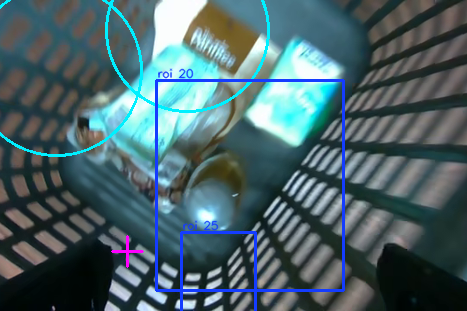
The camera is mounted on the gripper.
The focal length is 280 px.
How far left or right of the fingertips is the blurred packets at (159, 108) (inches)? 3.1 inches left
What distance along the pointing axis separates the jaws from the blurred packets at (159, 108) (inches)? 7.5 inches
